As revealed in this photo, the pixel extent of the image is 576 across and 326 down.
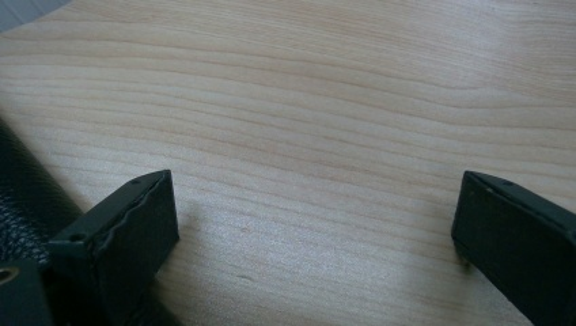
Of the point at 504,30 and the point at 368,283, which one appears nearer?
the point at 368,283

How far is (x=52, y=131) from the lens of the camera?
0.373 ft

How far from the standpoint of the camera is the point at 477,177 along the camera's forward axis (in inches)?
3.00

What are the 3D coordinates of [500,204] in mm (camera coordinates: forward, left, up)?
(68, -50, -9)

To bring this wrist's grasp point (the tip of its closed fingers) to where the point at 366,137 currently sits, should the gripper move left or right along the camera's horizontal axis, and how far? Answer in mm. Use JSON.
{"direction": "right", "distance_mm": 21}

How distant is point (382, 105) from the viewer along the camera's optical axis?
11.8 cm

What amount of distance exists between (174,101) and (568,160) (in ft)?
0.493

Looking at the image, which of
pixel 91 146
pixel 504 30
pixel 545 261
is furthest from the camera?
pixel 504 30

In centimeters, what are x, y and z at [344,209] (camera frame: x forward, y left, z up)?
(9.8, -1.9, -1.5)

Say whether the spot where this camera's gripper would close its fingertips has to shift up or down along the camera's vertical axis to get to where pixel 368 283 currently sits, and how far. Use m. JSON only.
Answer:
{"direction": "down", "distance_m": 0.027}

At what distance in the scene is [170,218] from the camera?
81 millimetres

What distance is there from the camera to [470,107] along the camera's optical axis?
117 mm

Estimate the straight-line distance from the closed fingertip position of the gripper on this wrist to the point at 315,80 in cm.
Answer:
4.5

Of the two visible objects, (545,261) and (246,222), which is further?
(246,222)

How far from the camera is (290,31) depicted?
0.453ft

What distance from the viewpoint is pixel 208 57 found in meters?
0.131

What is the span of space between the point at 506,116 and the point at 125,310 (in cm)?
14.1

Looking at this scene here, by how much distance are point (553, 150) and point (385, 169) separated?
6.4 cm

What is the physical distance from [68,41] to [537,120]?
0.673 ft

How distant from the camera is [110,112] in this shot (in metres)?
0.118

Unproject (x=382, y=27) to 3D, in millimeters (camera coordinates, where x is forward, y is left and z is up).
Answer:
(139, -45, 64)

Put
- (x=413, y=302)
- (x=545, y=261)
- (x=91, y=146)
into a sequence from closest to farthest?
(x=545, y=261) → (x=413, y=302) → (x=91, y=146)

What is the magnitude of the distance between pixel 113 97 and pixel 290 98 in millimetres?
73

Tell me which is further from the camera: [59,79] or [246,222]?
[59,79]

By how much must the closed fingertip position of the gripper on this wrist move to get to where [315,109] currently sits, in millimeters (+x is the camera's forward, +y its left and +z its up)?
(5, -3, 30)

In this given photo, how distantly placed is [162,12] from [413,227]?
0.489ft

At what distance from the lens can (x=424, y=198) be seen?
10.0 centimetres
